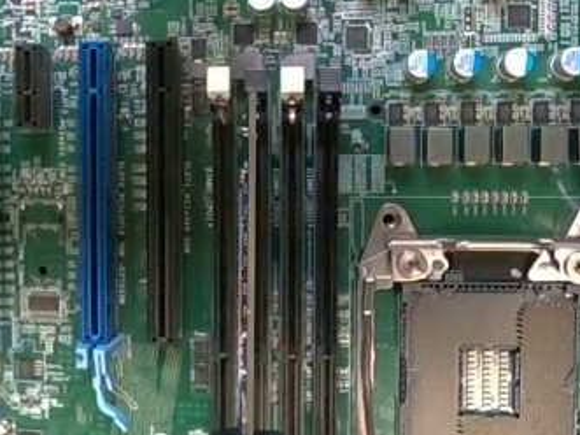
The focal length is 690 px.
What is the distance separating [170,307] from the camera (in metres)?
0.21

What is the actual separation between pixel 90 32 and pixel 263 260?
0.09 meters

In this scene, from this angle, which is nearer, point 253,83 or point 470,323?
point 253,83

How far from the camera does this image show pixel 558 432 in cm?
21.6

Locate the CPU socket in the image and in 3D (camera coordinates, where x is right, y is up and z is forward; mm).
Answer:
[493,376], at (59, -47, 215)

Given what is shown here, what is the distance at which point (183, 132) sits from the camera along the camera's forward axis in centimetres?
20.8

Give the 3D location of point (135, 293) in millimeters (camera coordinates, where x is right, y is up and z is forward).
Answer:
(-48, -24, 213)

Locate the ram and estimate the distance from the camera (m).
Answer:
(249, 269), 0.209 m

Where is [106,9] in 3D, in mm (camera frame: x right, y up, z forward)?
(-57, 65, 207)

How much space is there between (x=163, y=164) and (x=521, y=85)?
0.352ft

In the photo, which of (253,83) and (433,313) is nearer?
(253,83)

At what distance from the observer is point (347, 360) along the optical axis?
0.21m

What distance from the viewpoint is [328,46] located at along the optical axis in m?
0.21

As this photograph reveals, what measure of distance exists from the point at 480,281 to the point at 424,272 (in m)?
0.02

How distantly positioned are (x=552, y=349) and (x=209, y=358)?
101 mm

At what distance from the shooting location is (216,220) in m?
0.21

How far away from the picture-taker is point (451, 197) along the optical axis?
212 millimetres

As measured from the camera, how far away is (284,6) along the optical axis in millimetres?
200
